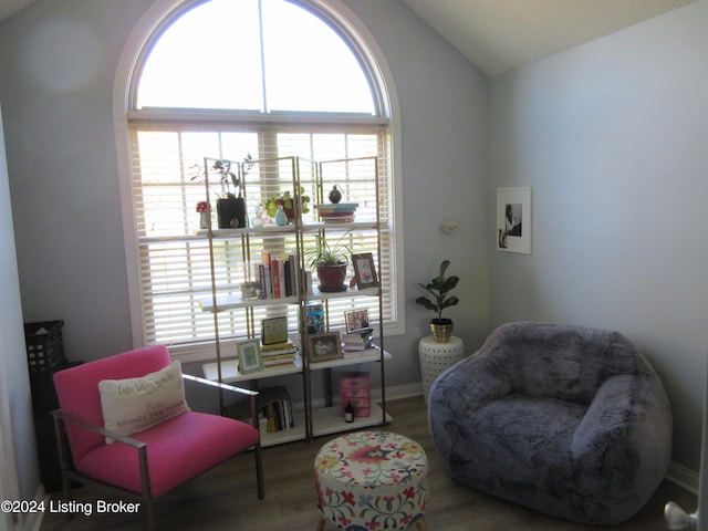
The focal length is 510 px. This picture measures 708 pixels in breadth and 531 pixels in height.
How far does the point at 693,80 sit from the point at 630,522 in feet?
7.14

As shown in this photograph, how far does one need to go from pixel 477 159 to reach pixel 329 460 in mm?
2763

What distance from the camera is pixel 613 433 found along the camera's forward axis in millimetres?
2316

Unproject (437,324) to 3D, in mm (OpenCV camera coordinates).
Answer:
(634, 449, 3875)

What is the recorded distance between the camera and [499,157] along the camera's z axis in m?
4.06

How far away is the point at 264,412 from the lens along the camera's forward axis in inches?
134

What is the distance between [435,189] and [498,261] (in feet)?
2.57

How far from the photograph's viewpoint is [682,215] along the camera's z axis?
265 cm

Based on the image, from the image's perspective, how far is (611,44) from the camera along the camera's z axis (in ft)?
9.78

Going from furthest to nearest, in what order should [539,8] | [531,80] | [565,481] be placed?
[531,80] > [539,8] > [565,481]

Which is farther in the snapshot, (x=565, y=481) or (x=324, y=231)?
(x=324, y=231)

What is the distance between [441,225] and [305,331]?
145cm

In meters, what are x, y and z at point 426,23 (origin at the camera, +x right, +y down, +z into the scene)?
(0.55, -1.82, 3.85)

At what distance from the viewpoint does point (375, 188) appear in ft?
11.9

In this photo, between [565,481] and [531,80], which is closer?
[565,481]

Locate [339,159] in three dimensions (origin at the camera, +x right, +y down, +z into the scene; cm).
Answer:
(-10, -72, 350)

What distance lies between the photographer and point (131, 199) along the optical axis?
328 centimetres

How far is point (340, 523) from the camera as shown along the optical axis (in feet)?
7.10

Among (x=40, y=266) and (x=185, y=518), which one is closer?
(x=185, y=518)

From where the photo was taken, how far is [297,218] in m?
3.23

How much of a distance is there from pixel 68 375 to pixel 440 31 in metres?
3.38

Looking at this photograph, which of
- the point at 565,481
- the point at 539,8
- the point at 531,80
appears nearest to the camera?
the point at 565,481

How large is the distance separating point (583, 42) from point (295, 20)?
1932 millimetres
